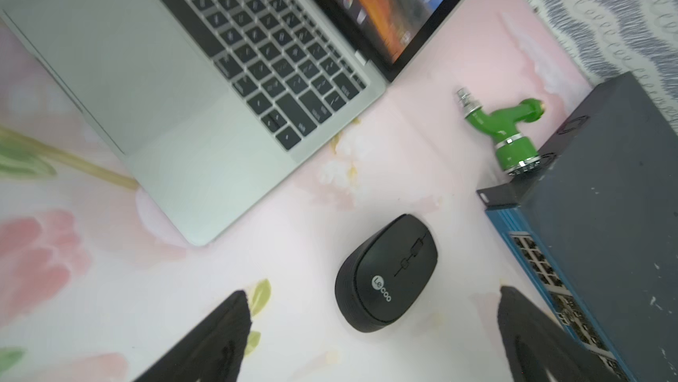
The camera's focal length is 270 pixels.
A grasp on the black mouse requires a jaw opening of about 6.1 centimetres.
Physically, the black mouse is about 9.8 centimetres in length.
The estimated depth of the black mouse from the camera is 21.4 centimetres.
